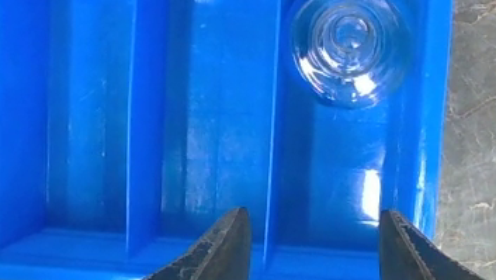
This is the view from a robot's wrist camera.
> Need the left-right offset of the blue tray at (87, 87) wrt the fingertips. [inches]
For the blue tray at (87, 87): 6.2 inches left.
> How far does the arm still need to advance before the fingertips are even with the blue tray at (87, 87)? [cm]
Roughly 19.4 centimeters.
